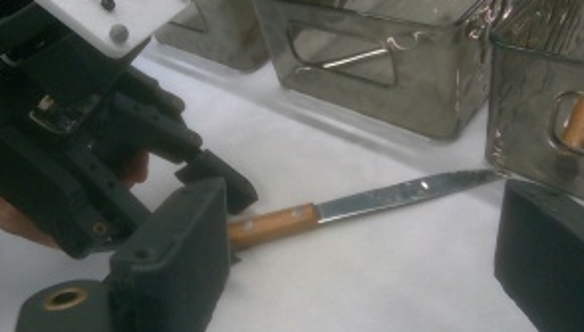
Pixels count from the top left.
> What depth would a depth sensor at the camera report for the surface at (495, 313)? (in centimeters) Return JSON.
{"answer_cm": 17.7}
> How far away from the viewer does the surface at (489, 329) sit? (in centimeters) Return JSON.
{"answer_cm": 17.3}
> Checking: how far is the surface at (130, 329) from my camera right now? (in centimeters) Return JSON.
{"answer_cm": 6.9}
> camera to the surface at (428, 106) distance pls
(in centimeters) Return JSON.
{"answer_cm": 24.1}
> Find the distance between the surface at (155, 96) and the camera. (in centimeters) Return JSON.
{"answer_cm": 22.9}
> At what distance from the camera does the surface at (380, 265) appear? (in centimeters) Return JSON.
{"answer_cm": 20.8}
